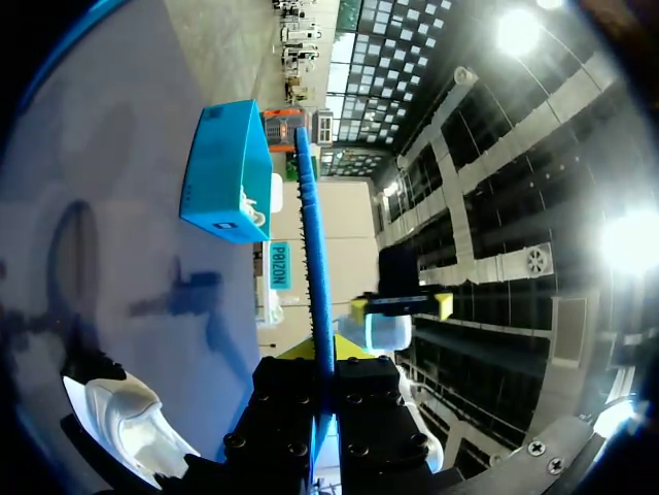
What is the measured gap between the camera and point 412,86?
5333 mm

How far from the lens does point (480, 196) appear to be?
454.3 centimetres

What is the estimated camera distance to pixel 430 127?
5.68 metres

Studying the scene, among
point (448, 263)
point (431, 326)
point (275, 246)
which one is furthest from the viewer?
point (431, 326)

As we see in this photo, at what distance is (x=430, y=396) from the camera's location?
5.55 metres

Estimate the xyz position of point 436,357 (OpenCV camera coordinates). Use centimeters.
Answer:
(348.1, 335.6, 579.0)

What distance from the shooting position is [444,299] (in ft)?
0.70

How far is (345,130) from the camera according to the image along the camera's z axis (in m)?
7.42

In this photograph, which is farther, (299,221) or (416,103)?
(416,103)

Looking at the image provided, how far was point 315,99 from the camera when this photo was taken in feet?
20.04

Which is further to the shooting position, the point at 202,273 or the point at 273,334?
the point at 273,334

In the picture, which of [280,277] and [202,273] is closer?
[202,273]

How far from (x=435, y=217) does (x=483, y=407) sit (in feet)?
19.12

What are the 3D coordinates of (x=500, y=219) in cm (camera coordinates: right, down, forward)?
(413.9, -80.0, 394.4)

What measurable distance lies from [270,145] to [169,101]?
11.386ft

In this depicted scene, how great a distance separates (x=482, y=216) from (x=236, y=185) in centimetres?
593.0

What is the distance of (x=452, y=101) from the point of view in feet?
14.91

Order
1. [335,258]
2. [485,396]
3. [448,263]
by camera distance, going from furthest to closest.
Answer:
1. [448,263]
2. [485,396]
3. [335,258]

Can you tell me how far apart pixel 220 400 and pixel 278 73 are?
7200 mm

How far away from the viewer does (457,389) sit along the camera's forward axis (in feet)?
15.06

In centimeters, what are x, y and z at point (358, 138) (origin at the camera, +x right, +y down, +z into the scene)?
(124.8, -455.2, 781.1)

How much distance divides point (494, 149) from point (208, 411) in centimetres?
613.8

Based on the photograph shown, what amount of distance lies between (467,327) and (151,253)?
21.221ft
